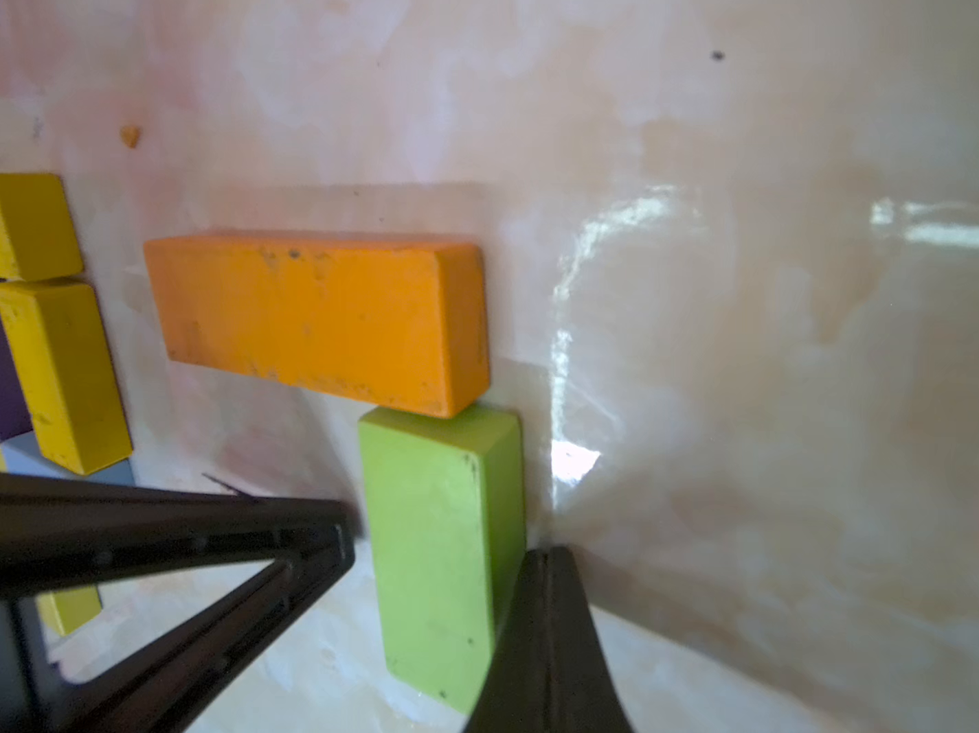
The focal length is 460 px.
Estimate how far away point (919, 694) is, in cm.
7.5
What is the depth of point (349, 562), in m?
0.122
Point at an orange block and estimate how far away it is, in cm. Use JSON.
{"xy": [339, 315], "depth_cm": 8.7}
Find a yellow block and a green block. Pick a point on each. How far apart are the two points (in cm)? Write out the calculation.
Yellow block: at (18, 235), depth ≈ 13.9 cm
Green block: at (444, 480), depth ≈ 8.5 cm
Gap in the image plane ≈ 14.8 cm
Depth gap = 13.9 - 8.5 = 5.4 cm
Total distance = √(gap in the image plane² + depth gap²) = √(14.8² + 5.4²) = 15.8 cm
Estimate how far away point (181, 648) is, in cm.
9.5
